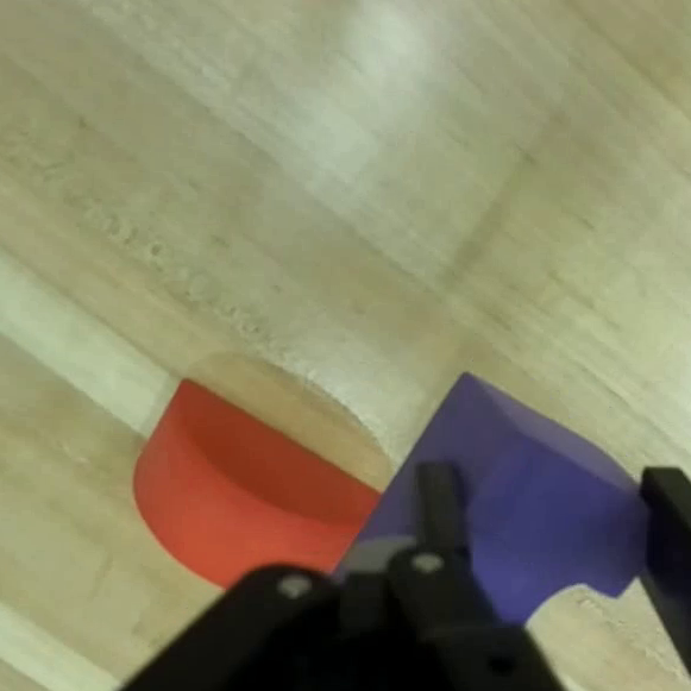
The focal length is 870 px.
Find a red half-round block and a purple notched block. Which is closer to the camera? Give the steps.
Red half-round block: at (230, 494), depth ≈ 25.6 cm
Purple notched block: at (509, 534), depth ≈ 16.0 cm
Depths: 16.0 < 25.6
Closer to the camera: purple notched block
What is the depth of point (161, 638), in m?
0.34
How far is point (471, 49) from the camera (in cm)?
23.0
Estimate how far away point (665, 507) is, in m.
0.16
